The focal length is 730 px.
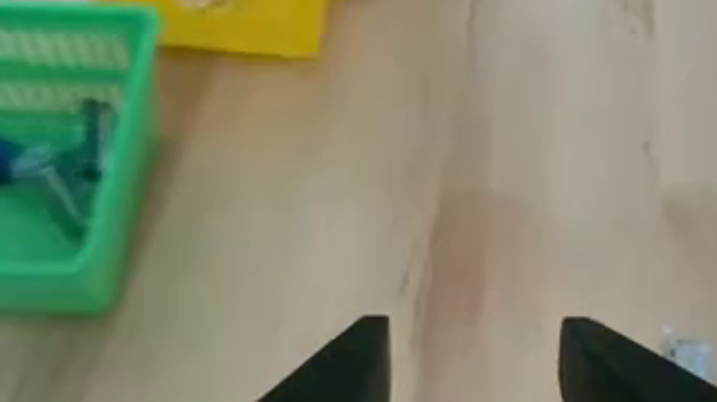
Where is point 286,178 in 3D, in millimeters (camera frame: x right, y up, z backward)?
(-29, 9, -307)

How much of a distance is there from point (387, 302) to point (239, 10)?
0.446 ft

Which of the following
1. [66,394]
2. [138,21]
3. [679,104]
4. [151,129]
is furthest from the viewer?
[679,104]

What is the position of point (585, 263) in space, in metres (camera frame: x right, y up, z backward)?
(0.091, -0.025, -0.284)

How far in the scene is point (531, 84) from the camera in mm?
336

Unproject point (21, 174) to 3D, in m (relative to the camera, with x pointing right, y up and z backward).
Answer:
(-0.115, 0.009, -0.258)

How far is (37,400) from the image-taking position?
25.6 cm

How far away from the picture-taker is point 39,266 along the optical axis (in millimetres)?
219

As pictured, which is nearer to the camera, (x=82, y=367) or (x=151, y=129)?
(x=82, y=367)

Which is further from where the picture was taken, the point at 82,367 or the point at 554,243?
the point at 554,243

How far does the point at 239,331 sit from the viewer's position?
269 millimetres

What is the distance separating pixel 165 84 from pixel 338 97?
0.08 m

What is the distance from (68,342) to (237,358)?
2.40 inches

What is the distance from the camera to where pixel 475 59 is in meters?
0.34

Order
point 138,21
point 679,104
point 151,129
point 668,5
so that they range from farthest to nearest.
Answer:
point 668,5, point 679,104, point 151,129, point 138,21

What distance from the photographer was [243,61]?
34.3 cm

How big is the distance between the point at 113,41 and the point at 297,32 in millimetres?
76

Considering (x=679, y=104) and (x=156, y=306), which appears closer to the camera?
(x=156, y=306)

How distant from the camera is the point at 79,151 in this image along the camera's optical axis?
0.965 ft

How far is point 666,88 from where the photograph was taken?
334 millimetres

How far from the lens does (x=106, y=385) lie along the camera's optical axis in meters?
0.26

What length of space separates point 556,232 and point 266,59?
0.15 meters

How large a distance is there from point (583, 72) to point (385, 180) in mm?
113
